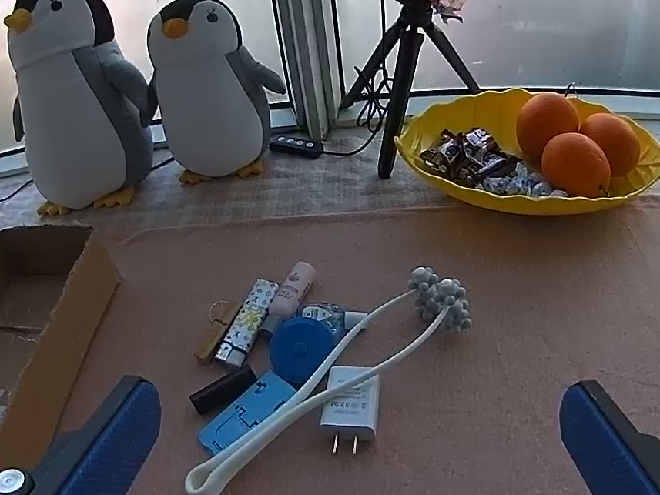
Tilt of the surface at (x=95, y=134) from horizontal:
79°
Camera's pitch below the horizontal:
43°
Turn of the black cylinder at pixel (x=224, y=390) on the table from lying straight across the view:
36°
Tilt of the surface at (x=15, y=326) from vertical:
85°
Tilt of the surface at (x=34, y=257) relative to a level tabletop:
81°
